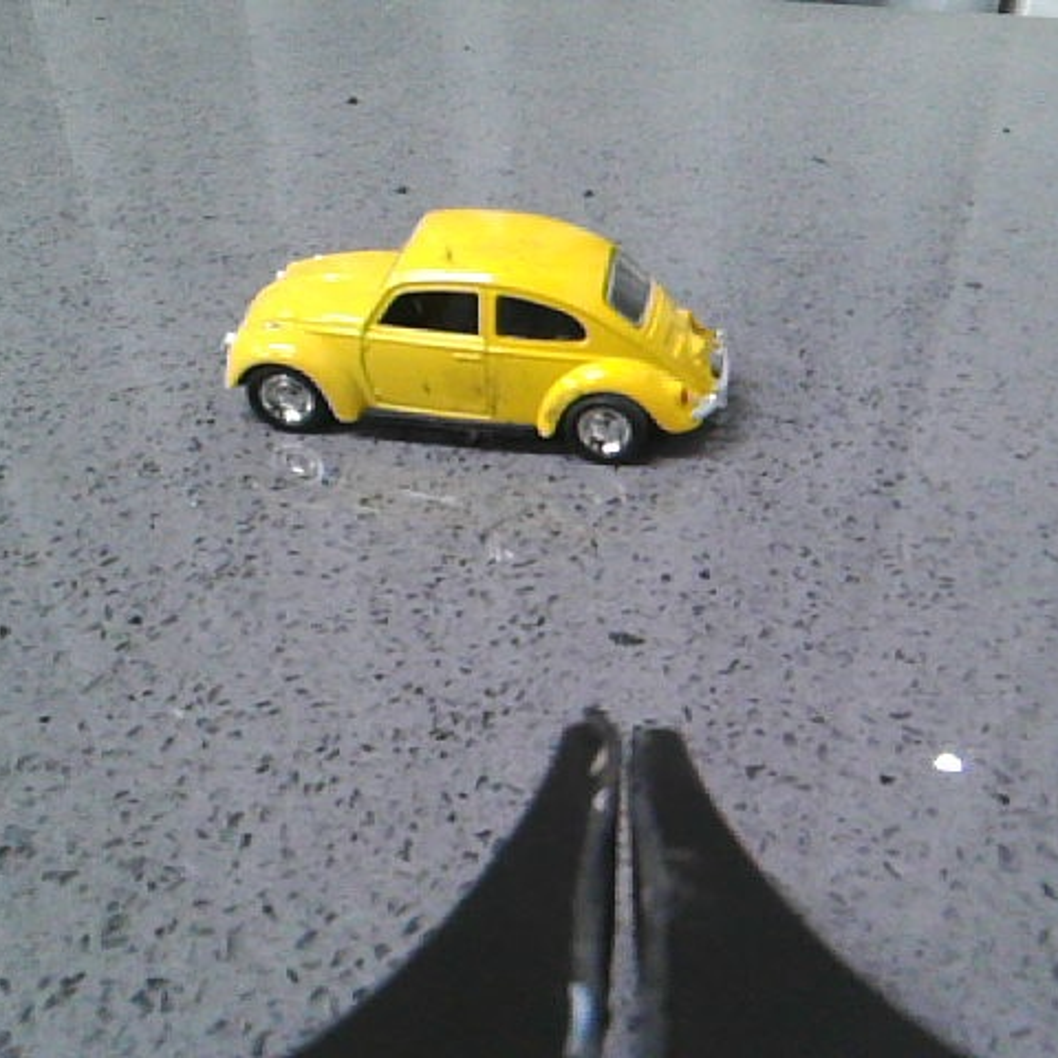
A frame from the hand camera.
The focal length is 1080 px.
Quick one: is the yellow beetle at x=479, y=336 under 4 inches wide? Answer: yep
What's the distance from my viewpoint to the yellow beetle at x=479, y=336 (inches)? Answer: 8.7
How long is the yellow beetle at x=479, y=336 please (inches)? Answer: 4.2
